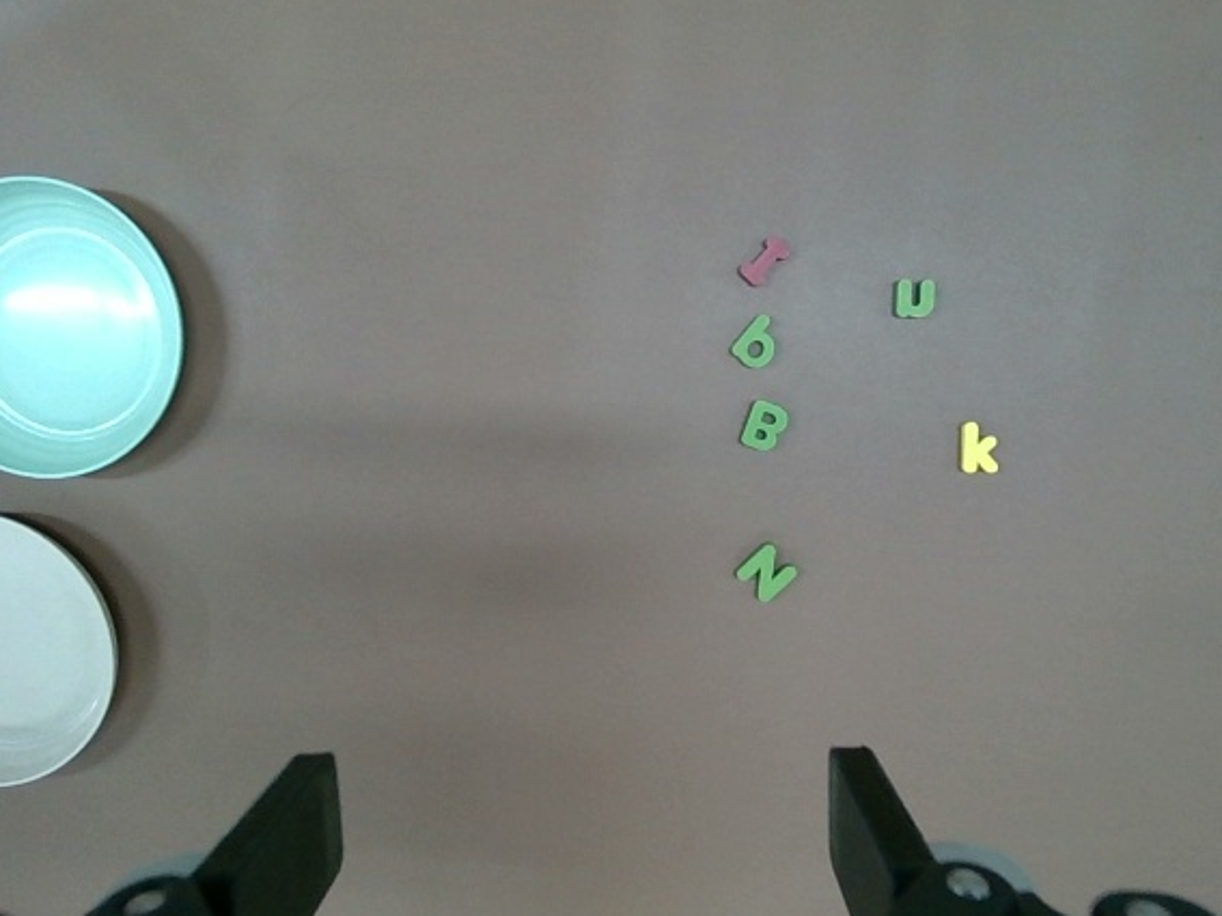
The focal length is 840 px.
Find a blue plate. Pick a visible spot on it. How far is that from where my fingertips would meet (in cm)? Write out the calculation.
Where the fingertips would meet: pixel (585, 761), depth ≈ 16.4 cm
Blue plate: pixel (63, 313), depth ≈ 56.7 cm
Ahead = object depth - fingertip depth = 56.7 - 16.4 = 40.3 cm
Right of the fingertips ≈ -38.5 cm
Down from the fingertips ≈ -15.9 cm
Straight-line distance = √(ahead² + right² + down²) = √(40.3² + (-38.5)² + (-15.9)²) = 58.0 cm
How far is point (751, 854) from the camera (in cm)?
58.7
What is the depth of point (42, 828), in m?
0.618
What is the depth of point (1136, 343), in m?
0.534
